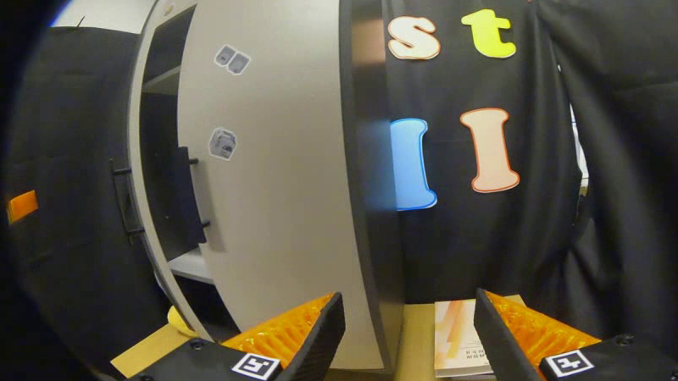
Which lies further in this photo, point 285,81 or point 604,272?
point 604,272

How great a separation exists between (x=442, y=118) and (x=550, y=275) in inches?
32.73

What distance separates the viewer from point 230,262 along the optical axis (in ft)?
1.28

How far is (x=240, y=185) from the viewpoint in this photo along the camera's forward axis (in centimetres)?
35.1

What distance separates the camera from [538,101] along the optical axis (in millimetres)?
729

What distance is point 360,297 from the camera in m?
0.37

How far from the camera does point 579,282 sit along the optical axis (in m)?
0.64

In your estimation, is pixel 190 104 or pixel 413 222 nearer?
pixel 190 104

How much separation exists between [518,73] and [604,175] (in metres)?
0.54

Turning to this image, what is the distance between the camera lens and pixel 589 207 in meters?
0.65

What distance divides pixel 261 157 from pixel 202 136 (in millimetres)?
101

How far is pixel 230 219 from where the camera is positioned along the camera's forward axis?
36.8 centimetres

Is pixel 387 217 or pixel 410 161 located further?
pixel 410 161

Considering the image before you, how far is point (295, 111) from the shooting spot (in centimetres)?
32.0

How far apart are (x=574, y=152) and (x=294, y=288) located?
99.8cm

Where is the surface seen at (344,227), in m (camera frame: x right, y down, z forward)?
(0.006, 0.054, 0.345)

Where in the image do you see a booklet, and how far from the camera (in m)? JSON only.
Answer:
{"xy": [462, 346], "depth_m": 0.440}

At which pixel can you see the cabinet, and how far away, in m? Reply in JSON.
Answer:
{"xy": [270, 150], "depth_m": 0.335}

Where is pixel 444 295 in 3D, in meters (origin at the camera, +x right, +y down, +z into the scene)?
(0.370, 0.454, 0.880)
